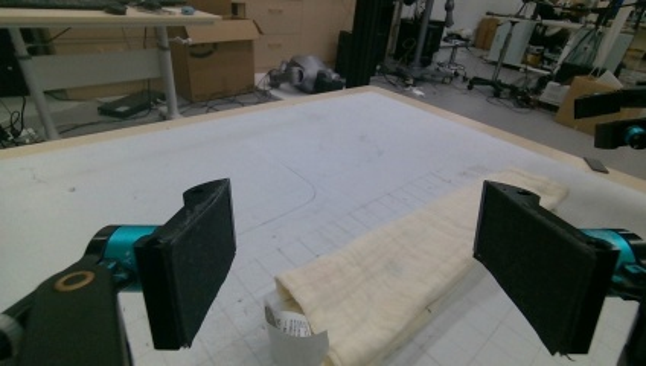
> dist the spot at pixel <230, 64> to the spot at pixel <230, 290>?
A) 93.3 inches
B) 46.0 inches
A
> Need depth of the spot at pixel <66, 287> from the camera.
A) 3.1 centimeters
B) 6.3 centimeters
B
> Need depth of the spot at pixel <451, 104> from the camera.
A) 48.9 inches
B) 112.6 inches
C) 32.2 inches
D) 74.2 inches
B
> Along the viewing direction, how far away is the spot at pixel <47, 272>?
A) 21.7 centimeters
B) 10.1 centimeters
A
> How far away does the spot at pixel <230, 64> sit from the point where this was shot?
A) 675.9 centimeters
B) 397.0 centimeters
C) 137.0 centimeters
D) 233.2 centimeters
D
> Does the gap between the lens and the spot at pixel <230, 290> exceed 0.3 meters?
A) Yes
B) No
B
